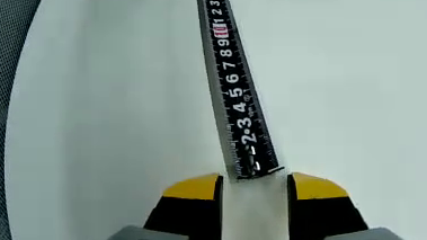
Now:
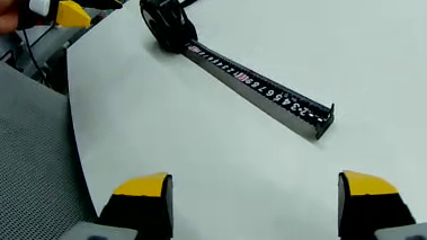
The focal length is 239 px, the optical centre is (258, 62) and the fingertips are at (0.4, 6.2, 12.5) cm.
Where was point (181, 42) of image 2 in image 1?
out of view
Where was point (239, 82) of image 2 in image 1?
[210, 35]
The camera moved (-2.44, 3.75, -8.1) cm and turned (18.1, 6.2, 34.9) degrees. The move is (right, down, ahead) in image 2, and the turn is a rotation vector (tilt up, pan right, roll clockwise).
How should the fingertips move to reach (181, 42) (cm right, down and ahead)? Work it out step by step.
Same point in image 1: out of view, so can't triangulate
Estimated depth: about 32.2 cm
Right of the camera: about -10.7 cm
Down from the camera: about -2.8 cm
Offset = (right, down, depth) - fingertips = (-10.7, -2.8, 32.2) - (0.4, 6.2, 12.5) = (-11.1, -9.0, 19.7) cm
If I closed now, would that point be between the fingertips? no
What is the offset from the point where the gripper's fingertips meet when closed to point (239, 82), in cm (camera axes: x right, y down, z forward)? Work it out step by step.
Same point in image 1: (210, 35)
Lens distortion: small
Without the rotation = (210, 35) rotated by (-18.1, -6.2, -34.9) degrees = (198, 150)
Shift in y = 150 - 82 = 68 px
Pixels from centre = 150 - 62 = 88 px
Depth = (focal length * move down - pixels from centre * move ahead) / shift = (239 * 3.75 - 88 * (-8.1)) / 68 = (896.25 - (-712.8)) / 68 = 1609.05 / 68 = 23.7 cm
Right of the camera = (x - centre x) * depth / focal length = (239 - 258) * 23.7 / 239 = -1.9 cm
Down from the camera = (y - centre y) * depth / focal length = (82 - 62) * 23.7 / 239 = 2.0 cm
Offset = (right, down, depth) - fingertips = (-1.9, 2.0, 23.7) - (0.4, 6.2, 12.5) = (-2.3, -4.2, 11.2) cm
If I closed now, would that point be between the fingertips? no
